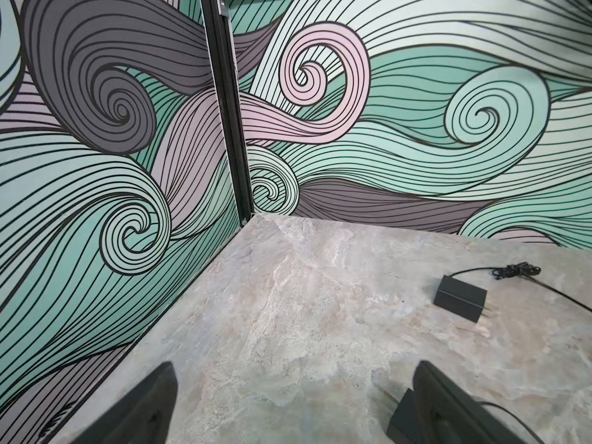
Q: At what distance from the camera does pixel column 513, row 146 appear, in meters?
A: 0.407 m
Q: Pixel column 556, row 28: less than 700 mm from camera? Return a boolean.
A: true
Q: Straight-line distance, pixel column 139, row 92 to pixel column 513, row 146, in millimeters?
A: 565 mm
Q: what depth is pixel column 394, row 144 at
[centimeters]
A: 45.9 cm
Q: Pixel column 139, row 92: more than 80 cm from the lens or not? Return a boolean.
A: false
